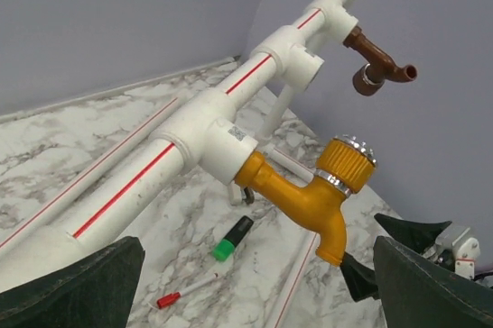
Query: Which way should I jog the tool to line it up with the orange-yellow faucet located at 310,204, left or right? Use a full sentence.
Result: With the gripper as reference, the orange-yellow faucet located at 310,204 sits to the right.
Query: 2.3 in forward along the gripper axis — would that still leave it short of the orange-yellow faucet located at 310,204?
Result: Yes
